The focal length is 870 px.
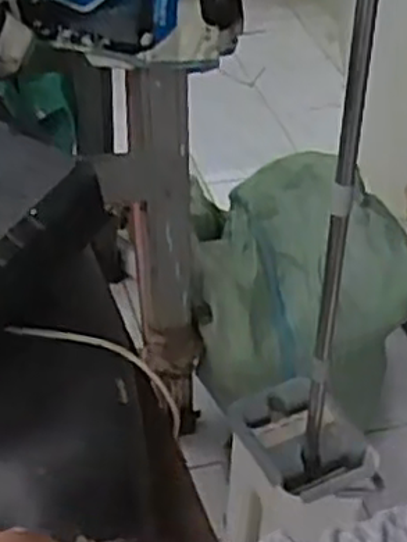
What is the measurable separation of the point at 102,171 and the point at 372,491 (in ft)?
2.07

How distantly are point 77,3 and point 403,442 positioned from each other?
1.02 metres

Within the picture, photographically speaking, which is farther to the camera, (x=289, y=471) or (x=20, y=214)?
(x=289, y=471)

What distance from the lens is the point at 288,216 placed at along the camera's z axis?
1669 mm

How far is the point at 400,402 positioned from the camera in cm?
177.6

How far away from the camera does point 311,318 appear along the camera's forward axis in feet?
4.99

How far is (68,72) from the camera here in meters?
1.69

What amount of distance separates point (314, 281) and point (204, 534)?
94.0 cm

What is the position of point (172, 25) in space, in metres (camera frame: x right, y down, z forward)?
(-0.039, -0.310, 1.166)

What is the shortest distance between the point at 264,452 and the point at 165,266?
0.39 metres

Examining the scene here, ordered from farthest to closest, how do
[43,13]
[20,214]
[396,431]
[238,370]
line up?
[396,431] > [238,370] > [43,13] > [20,214]

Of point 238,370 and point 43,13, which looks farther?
point 238,370

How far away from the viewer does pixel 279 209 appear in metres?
1.67

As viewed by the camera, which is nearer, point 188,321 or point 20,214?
point 20,214

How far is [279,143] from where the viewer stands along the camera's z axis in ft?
9.32

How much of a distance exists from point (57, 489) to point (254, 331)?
911mm

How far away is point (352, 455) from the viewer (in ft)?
4.17

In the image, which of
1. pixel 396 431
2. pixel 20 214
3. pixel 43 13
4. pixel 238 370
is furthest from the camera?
pixel 396 431

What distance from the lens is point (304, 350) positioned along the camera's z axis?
1.49 metres

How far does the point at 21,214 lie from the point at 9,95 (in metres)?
1.09

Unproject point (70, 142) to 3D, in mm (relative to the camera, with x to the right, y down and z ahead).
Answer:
(-276, -262, 1853)

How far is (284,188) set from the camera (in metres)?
1.70

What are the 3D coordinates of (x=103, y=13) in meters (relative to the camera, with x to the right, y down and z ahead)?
(-0.127, -0.323, 1.156)
